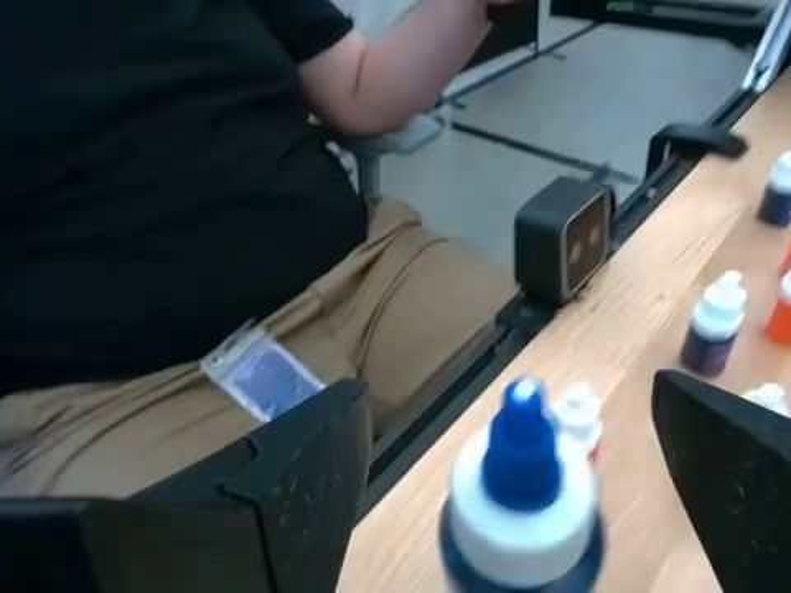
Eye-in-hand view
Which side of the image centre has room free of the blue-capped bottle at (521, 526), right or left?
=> left
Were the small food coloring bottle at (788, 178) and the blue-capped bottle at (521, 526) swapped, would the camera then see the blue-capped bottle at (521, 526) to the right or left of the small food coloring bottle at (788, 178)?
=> right
